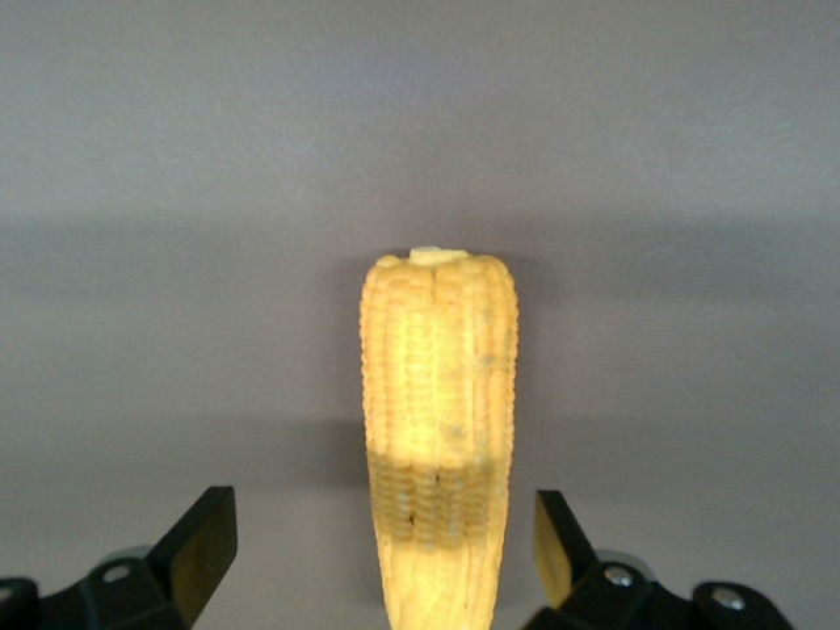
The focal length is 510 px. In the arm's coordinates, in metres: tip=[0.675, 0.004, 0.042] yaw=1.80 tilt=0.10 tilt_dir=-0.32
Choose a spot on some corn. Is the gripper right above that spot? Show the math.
Corn: at (439, 307)
Going straight down, the gripper lands at: (390, 499)
Error right in the picture ≈ 0.016 m
Error up in the picture ≈ 0.065 m
Picture right, in the arm's axes = (cos(yaw), sin(yaw)) = (cos(1.80), sin(1.80)) = (-0.227, 0.974)
Picture up, in the arm's axes = (-sin(yaw), cos(yaw)) = (-0.974, -0.227)
Move = error right × picture right + error up × picture up = 0.016 × (-0.227, 0.974) + 0.065 × (-0.974, -0.227) = (-0.067, 0.001) m
New position = tip + move = (0.675, 0.004) + (-0.067, 0.001) = (0.608, 0.005) m
Length of the move = √((-0.067)² + 0.001²) = 0.067 m
Lined up (within 0.02 m)? 0.067 ≥ 0.02, so no
